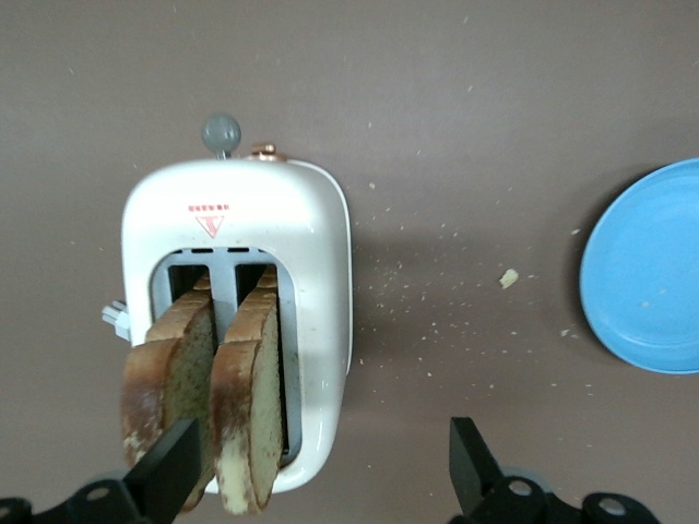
Does the slice located at <166, 386> lie left or right of the jaws? left
Left or right of the claw is the blue plate located at <639, 272>? right
Is the white toaster located at <229, 217> left or right of the robot hand? left
how far is the white toaster located at <229, 217> in front of gripper along the direction its pointing
Measure in metres. Roughly is fine. 0.09
What's the range from the camera to the blue plate located at <639, 272>? Measure in metres. Roughly is fine. 0.39
tcp to the slice located at <166, 386> along the approach axis, how far
Measure in metres. Roughly is fine. 0.03
